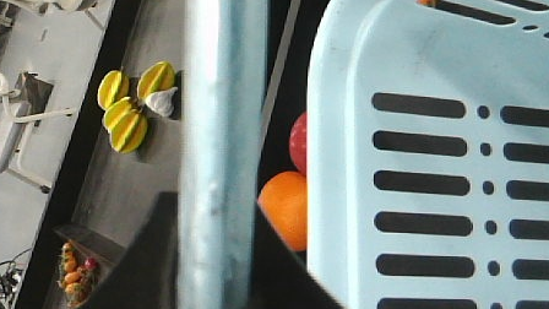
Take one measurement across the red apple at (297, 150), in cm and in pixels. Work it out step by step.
True span ~ 6.1 cm
Edge pixels: (297, 119), (297, 168)
Span in pixels = 168 - 119 = 49 px
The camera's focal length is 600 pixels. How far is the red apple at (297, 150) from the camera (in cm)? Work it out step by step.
Depth = focal length * true span / span in pixels = 600 * 6.1 / 49 = 74.7 cm
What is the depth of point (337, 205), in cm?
24.5
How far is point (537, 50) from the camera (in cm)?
26.3
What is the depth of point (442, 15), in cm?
25.0
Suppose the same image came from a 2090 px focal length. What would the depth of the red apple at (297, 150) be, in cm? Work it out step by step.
Depth = focal length * true span / span in pixels = 2090 * 6.1 / 49 = 260.2 cm
